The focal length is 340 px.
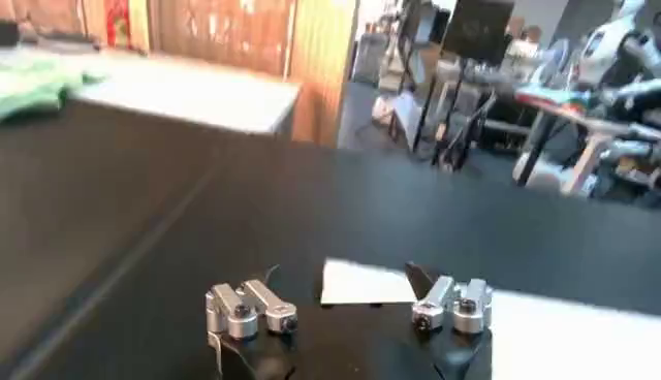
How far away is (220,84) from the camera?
2.894 ft

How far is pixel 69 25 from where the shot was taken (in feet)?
4.387

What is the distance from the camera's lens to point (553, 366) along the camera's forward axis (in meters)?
0.247

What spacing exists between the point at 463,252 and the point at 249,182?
0.266m

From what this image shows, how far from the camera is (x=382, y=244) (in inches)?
14.23

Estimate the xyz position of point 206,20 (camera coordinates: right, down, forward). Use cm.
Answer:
(-43.5, -60.7, 120.8)

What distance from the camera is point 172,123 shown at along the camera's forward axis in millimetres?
567

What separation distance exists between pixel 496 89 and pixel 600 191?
172.5cm

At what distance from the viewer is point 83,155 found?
1.373 feet

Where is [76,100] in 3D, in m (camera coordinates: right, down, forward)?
(-0.432, -0.154, 0.583)

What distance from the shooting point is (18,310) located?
0.220m

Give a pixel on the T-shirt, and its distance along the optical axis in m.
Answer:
[362,284], 0.303 m

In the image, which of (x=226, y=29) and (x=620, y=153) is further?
(x=620, y=153)

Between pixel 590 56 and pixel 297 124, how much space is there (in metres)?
2.554

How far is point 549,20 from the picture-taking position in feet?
22.383

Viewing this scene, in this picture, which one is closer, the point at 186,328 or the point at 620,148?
the point at 186,328

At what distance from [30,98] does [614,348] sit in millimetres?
762

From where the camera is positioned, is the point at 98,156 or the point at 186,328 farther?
the point at 98,156
